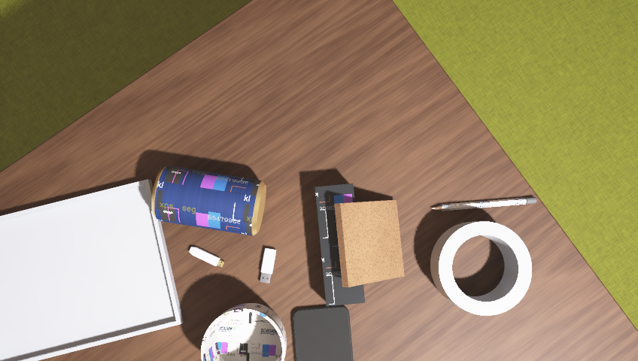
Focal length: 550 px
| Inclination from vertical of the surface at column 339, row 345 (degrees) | 90° |
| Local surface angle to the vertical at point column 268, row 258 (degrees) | 90° |
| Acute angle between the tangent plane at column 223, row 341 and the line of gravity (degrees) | 90° |
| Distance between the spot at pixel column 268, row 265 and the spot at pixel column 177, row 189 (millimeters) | 145 mm |
